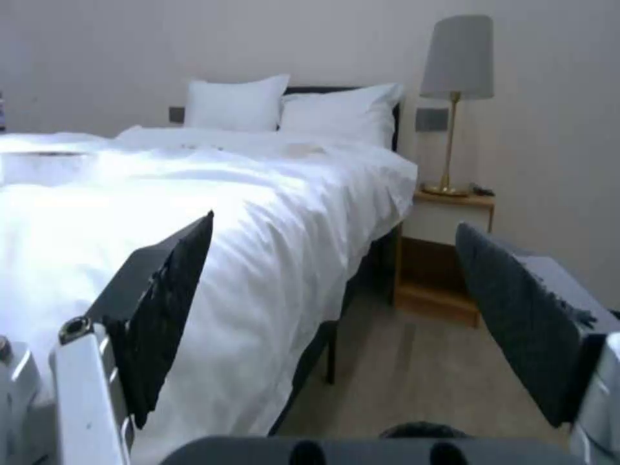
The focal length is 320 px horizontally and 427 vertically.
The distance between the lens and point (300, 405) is 972 mm.
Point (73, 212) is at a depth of 293 mm.
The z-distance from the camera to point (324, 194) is 619 mm.
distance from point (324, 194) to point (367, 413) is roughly 603 mm
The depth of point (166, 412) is 236 mm.
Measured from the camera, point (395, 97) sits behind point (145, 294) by 1685 mm.
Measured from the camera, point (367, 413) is 961 mm away.
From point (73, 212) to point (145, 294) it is 270 mm.
